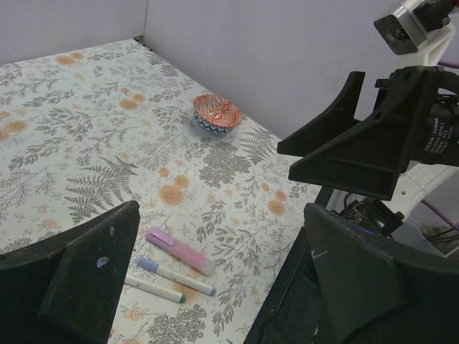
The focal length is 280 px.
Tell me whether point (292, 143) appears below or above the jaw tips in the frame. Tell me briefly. Point (292, 143) appears above the jaw tips in the frame.
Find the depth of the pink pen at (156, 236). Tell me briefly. I'd say 43.1cm.
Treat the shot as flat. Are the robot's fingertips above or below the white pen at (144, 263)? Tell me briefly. The robot's fingertips appear above the white pen at (144, 263) in the shot.
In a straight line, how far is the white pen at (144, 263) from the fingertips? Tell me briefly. The gap is 30.2cm.
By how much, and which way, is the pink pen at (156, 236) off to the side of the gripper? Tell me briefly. That's 10.3cm to the left.
